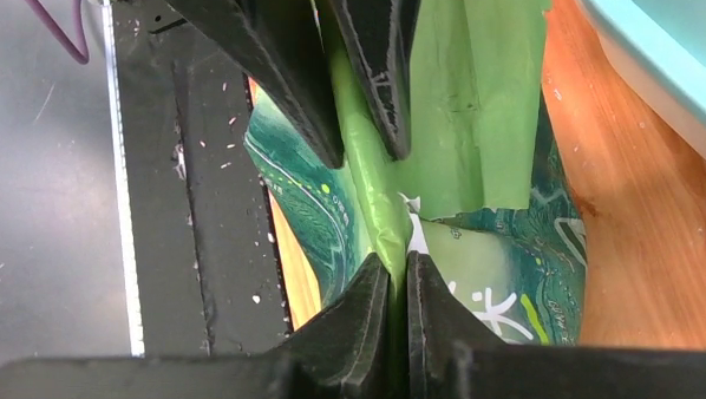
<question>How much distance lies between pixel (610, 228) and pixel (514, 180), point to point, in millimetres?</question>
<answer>Around 148 mm</answer>
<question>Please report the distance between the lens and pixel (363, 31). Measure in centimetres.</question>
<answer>Around 11.2 cm</answer>
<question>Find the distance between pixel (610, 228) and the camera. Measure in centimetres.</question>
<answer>Around 28.5 cm</answer>
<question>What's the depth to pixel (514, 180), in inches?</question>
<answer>Around 6.8 in</answer>
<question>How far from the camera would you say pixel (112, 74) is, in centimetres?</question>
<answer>Around 46.1 cm</answer>
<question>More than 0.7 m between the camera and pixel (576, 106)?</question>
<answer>No</answer>
